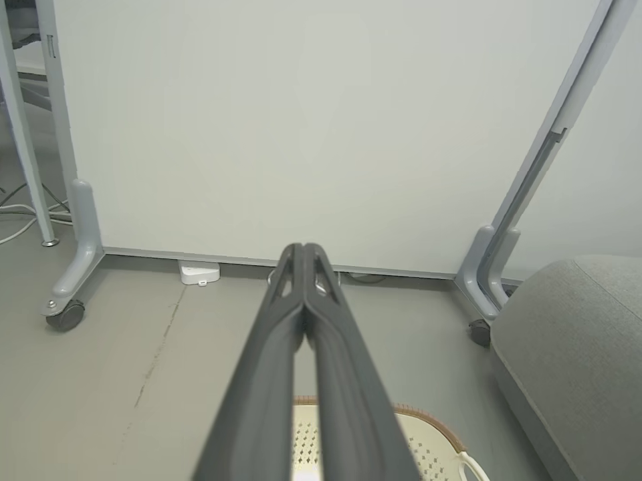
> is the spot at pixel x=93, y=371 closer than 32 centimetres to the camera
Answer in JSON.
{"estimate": false}
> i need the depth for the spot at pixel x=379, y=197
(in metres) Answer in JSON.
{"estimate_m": 0.758}
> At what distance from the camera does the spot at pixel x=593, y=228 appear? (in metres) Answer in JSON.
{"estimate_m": 0.880}
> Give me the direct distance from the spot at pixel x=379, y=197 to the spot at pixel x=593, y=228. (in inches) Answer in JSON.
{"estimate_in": 24.4}
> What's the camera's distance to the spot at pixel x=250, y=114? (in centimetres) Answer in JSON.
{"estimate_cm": 62.6}
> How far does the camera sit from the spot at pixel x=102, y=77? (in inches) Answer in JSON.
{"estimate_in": 22.1}
